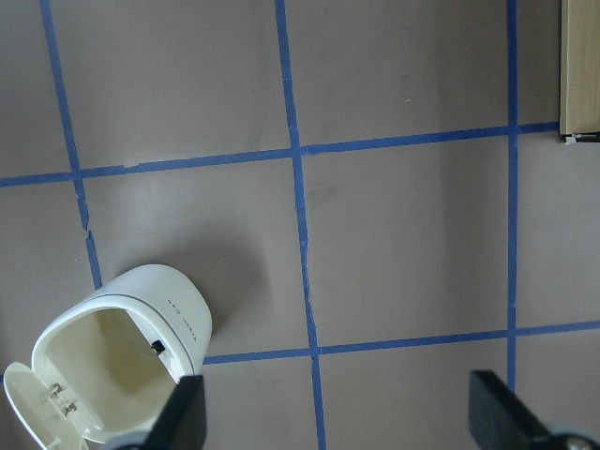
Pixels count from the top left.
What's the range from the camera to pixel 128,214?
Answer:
I'd estimate 19.2 inches.
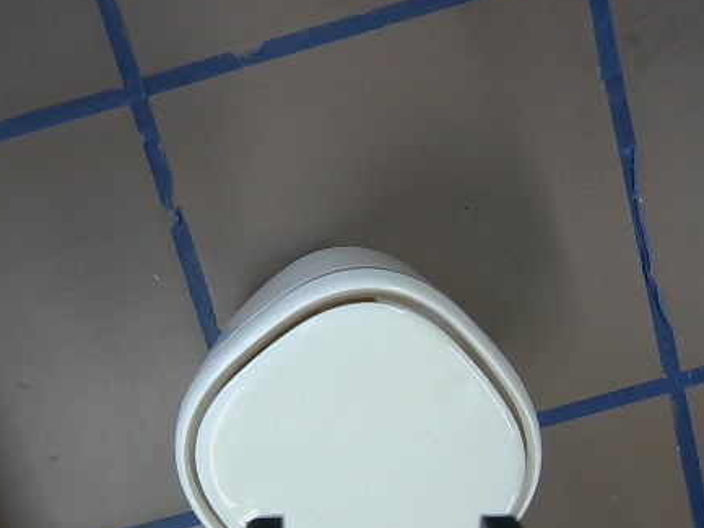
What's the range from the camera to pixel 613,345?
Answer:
I'd estimate 16.8 inches.
